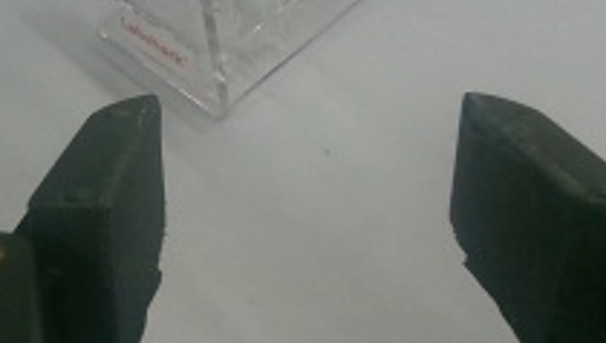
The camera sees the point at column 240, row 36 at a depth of 220 mm.
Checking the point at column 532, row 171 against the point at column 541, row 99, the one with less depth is the point at column 532, row 171.
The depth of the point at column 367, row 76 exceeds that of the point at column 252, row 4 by 33 mm.
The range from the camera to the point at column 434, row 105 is 243 mm.
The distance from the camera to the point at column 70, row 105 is 245 mm.
